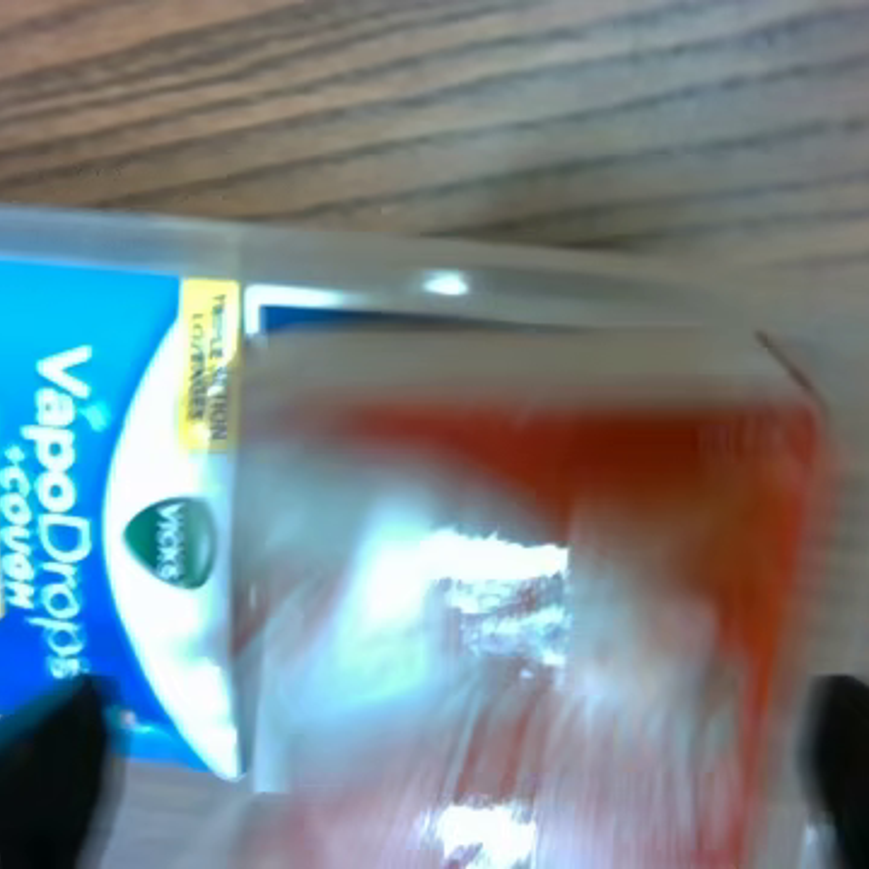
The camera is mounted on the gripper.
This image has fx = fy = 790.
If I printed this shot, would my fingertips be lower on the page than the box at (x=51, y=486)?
yes
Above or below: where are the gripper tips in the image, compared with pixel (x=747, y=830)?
above
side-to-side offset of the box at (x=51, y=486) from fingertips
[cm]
8.1 centimeters to the left
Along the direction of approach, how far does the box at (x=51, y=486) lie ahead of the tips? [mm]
67 millimeters
